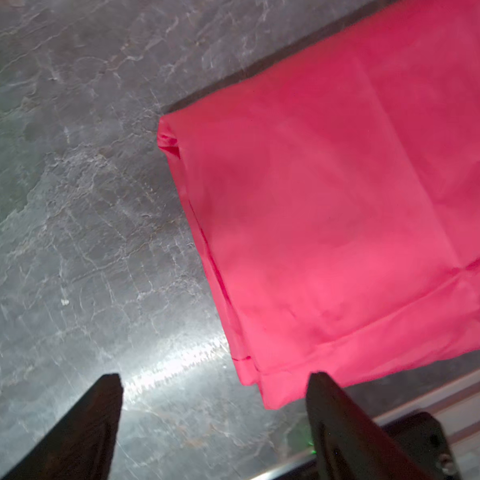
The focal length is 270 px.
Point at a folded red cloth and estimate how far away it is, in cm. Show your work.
Position in the image: (372, 209)
Edges: (361, 21), (475, 350)
Apparent size = √((475 - 361)² + (350 - 21)²) = 348 px
Actual size ≈ 23.3 cm
Distance from the camera = focal length × actual size / apparent size = 270 × 23.3 / 348 = 18.1 cm
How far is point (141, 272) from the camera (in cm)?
21.6
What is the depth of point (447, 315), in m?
0.182
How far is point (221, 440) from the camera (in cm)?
22.4
